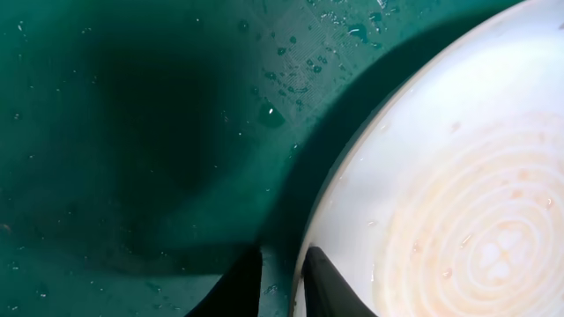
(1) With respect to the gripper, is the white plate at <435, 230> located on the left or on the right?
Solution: Right
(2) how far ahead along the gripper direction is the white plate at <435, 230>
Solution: About 12 mm
